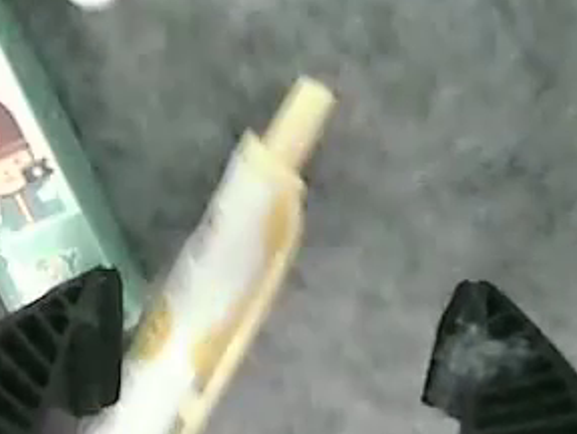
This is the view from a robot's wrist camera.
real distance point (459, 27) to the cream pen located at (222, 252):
45 mm
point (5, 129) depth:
117 mm
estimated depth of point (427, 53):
127 mm
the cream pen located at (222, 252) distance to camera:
127 mm
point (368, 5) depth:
126 mm
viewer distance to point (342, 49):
127 mm
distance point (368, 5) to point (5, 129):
53 mm
